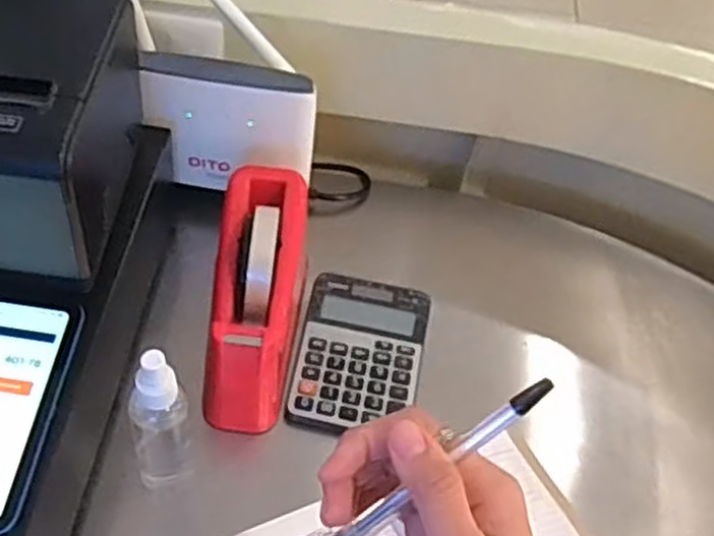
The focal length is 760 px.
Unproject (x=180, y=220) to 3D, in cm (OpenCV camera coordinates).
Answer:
(-17.7, -4.7, 74.6)

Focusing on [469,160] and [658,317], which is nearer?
[658,317]

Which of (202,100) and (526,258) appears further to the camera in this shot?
(526,258)

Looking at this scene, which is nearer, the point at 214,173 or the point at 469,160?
the point at 214,173

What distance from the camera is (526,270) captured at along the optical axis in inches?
30.51

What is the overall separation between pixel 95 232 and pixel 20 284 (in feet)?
0.21

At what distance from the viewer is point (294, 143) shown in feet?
2.24

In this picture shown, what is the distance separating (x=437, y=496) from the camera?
29.5 cm

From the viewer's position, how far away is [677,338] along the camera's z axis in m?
0.74

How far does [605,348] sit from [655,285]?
7.6 cm

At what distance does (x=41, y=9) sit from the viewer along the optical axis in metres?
0.58

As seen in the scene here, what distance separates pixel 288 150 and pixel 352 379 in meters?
0.21

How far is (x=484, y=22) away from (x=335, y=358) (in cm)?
31.3

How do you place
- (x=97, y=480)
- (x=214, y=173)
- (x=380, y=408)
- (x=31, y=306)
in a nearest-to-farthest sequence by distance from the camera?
(x=31, y=306) < (x=97, y=480) < (x=380, y=408) < (x=214, y=173)

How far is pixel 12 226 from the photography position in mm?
485

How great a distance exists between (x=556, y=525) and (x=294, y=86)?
0.40 metres

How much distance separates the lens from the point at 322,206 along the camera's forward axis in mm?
778

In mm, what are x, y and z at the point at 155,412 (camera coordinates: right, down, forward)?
(-136, 97, 491)

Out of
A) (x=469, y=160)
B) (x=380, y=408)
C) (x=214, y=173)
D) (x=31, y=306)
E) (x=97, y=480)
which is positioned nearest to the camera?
(x=31, y=306)

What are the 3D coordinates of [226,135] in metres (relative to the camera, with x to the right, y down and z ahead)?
(-0.117, -0.114, 0.673)

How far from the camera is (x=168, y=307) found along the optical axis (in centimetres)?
73.1

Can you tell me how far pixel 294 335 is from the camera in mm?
657

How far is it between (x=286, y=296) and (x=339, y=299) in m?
0.07
